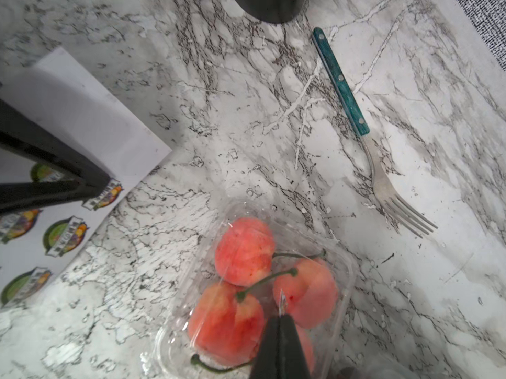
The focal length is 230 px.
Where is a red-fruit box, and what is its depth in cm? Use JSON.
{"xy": [260, 258], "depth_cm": 14.4}
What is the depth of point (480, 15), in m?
0.369
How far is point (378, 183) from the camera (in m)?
0.230
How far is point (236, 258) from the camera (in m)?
0.142
